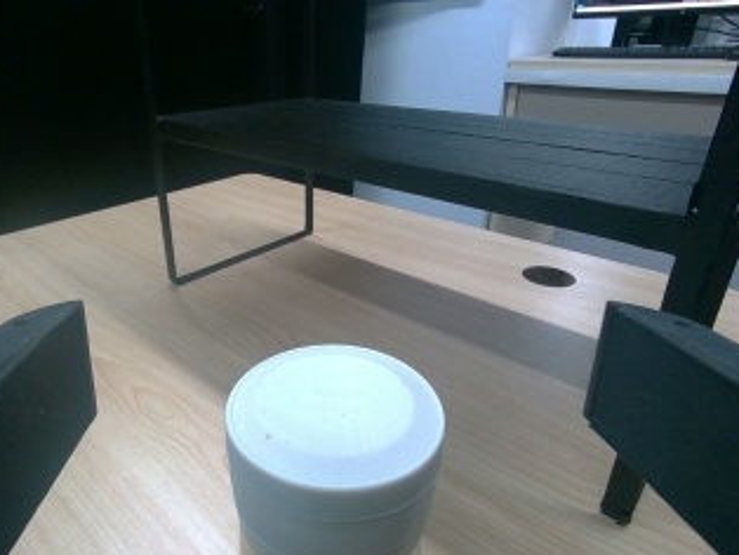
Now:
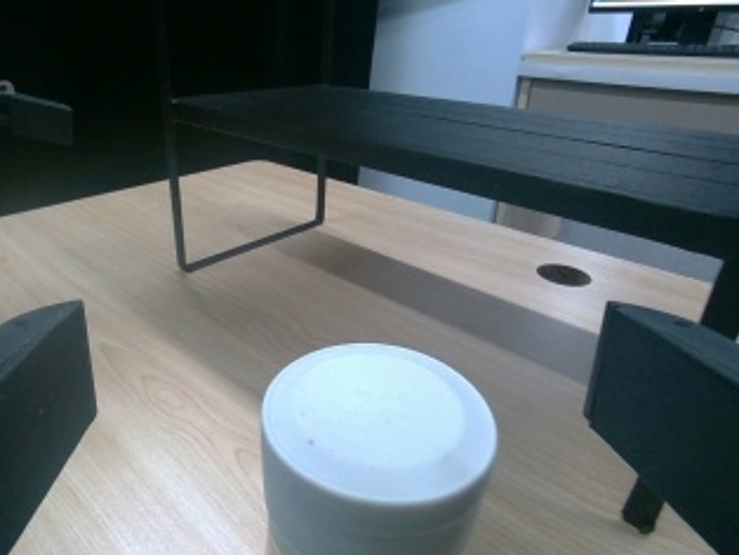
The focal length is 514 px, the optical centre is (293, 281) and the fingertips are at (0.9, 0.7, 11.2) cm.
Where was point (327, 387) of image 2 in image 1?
[287, 386]
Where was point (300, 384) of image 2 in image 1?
[261, 384]
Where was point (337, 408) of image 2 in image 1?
[295, 403]
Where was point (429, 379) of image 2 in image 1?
[384, 375]
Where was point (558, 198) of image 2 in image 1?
[523, 202]
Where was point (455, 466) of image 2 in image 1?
[402, 454]
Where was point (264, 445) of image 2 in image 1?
[228, 442]
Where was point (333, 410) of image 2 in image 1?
[291, 406]
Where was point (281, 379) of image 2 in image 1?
[245, 381]
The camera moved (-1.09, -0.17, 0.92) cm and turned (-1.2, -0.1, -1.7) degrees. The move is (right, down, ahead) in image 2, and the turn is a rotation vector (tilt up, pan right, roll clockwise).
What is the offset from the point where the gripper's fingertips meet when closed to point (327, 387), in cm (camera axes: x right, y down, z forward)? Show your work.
In image 1: (287, 386)
Lens distortion: small
With the camera's turn undone = (287, 386) rotated by (1.2, 0.1, 1.7) degrees = (285, 375)
Parallax in x = 285 - 327 = -42 px
Pixels from centre = 285 - 293 = -8 px
Depth = (focal length * move right - pixels from centre * move ahead) / parallax = (514 * (-1.09) - (-8) * 0.92) / (-42) = (-560.26 - (-7.36)) / (-42) = -552.9 / (-42) = 13.2 cm
Right of the camera = (x - centre x) * depth / focal length = (327 - 293) * 13.2 / 514 = 0.9 cm
Down from the camera = (y - centre y) * depth / focal length = (387 - 281) * 13.2 / 514 = 2.7 cm
Offset = (right, down, depth) - fingertips = (0.9, 2.7, 13.2) - (0.9, 0.7, 11.2) = (0.0, 2.0, 2.0) cm
Between the fingers? no
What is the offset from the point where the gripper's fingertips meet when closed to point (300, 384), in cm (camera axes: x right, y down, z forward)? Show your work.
In image 1: (261, 384)
Lens distortion: small
With the camera's turn undone = (261, 384) rotated by (1.2, 0.1, 1.7) degrees = (259, 372)
Parallax in x = 259 - 300 = -41 px
Pixels from centre = 259 - 293 = -34 px
Depth = (focal length * move right - pixels from centre * move ahead) / parallax = (514 * (-1.09) - (-34) * 0.92) / (-41) = (-560.26 - (-31.28)) / (-41) = -528.98 / (-41) = 12.9 cm
Right of the camera = (x - centre x) * depth / focal length = (300 - 293) * 12.9 / 514 = 0.2 cm
Down from the camera = (y - centre y) * depth / focal length = (384 - 281) * 12.9 / 514 = 2.6 cm
Offset = (right, down, depth) - fingertips = (0.2, 2.6, 12.9) - (0.9, 0.7, 11.2) = (-0.7, 1.9, 1.7) cm
Between the fingers? no
